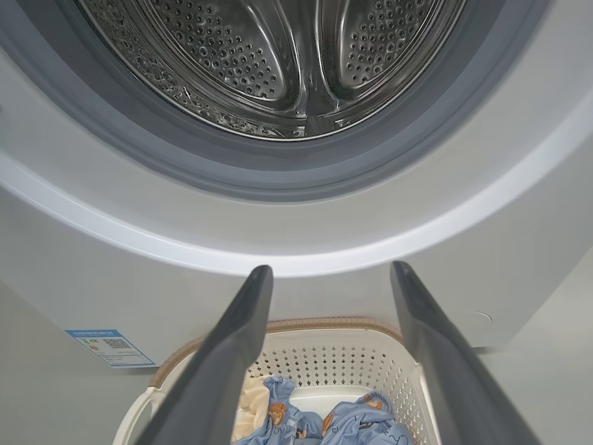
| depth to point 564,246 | 267mm. |
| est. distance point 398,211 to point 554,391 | 397mm. |
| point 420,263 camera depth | 284mm. |
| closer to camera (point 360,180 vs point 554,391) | Point 360,180. |
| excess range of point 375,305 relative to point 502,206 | 97mm. |
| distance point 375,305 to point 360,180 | 158mm. |
